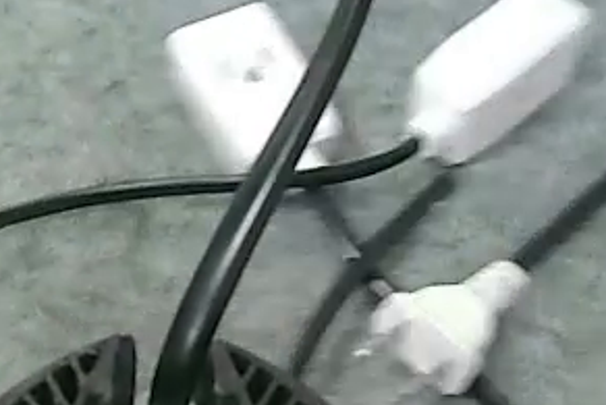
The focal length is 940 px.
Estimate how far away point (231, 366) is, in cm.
12.3
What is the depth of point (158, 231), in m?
0.275
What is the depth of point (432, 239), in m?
0.262
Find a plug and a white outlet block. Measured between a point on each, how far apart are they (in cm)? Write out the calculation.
Plug: pixel (511, 59), depth ≈ 25.9 cm
White outlet block: pixel (239, 65), depth ≈ 26.9 cm
Difference across the image ≈ 7.4 cm
Depth difference = 26.9 - 25.9 = 1.0 cm
Total distance = √(difference across the image² + depth difference²) = √(7.4² + 1.0²) = 7.5 cm
